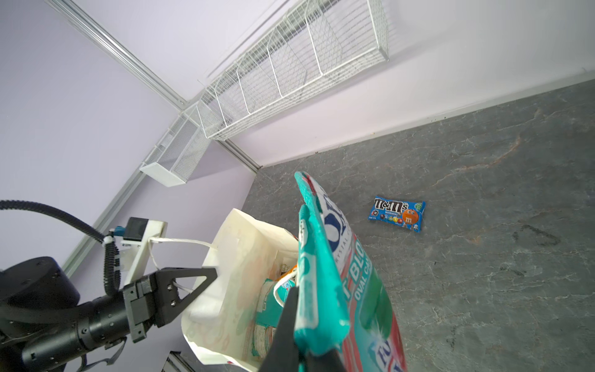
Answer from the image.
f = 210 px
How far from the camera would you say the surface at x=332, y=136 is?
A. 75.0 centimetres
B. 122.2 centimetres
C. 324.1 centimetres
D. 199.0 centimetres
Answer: A. 75.0 centimetres
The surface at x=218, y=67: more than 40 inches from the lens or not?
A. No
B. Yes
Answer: A. No
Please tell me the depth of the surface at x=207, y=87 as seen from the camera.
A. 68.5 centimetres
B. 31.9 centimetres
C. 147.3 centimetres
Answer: A. 68.5 centimetres
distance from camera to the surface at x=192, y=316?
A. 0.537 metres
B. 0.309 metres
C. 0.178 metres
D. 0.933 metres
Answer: B. 0.309 metres
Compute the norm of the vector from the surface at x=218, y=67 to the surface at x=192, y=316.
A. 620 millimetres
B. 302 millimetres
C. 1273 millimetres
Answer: A. 620 millimetres
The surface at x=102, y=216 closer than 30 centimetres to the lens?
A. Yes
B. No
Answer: B. No
